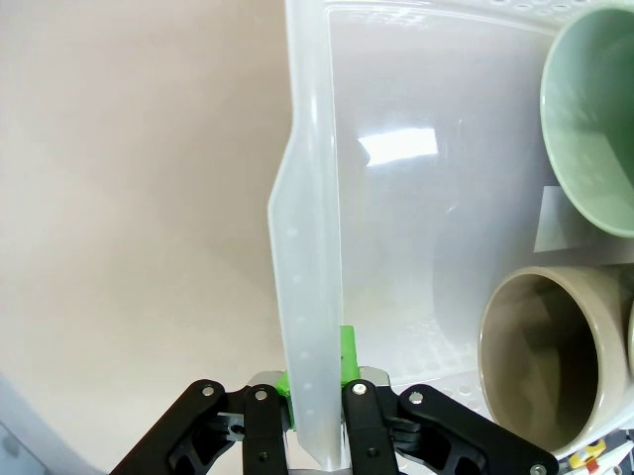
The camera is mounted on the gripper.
From where this photo was taken, how far away is the spot at (74,231)? (in inches)
Approx. 7.4 inches.
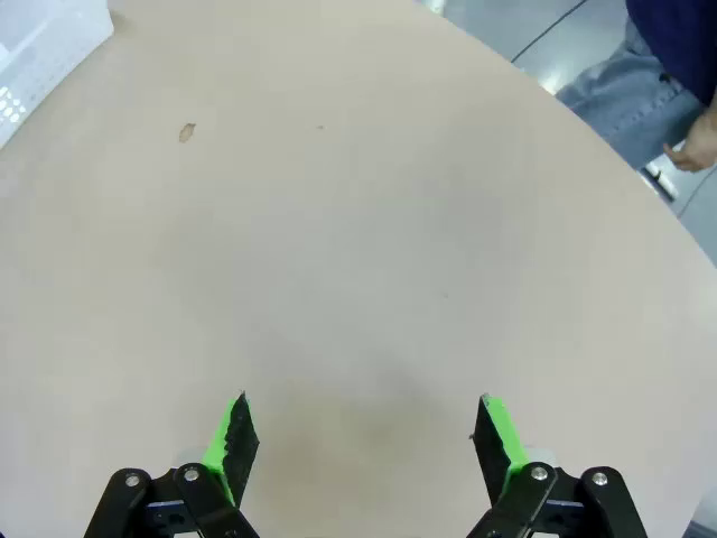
From where this photo was taken, how far away is the spot at (223,137)? (in inches)
Approx. 10.3 inches.
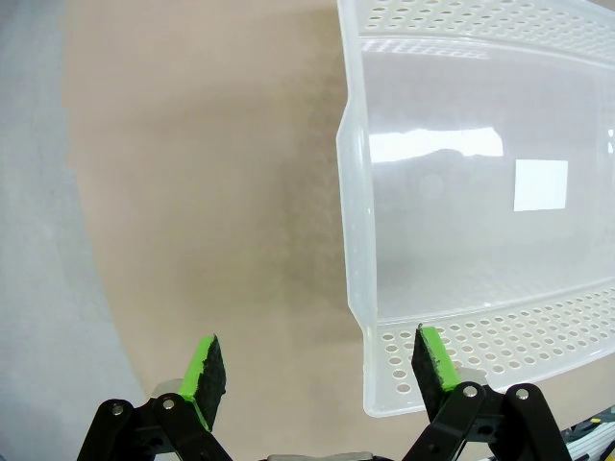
From where this photo was taken, how far away is the spot at (53,143)? (in inches)
Approx. 8.4 inches.
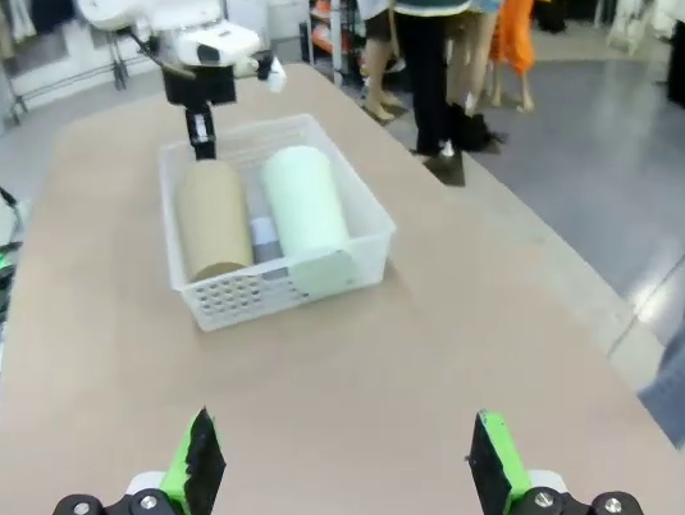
From where this photo was taken, how far away is the spot at (521,493)? (in inches)
Approx. 3.5 inches.
